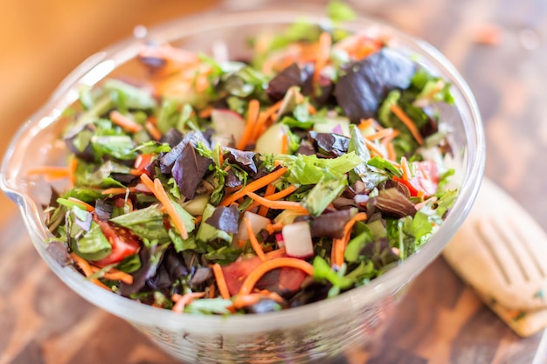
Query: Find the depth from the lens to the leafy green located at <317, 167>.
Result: Around 48.4 centimeters
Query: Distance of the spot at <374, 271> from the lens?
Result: Around 46.4 centimeters
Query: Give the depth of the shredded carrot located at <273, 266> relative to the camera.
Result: Around 46.8 centimeters
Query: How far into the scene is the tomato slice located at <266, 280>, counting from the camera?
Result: Around 47.1 centimeters
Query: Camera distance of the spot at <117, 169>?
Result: Around 52.6 centimeters
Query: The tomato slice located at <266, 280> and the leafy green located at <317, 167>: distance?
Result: Around 6.7 centimeters
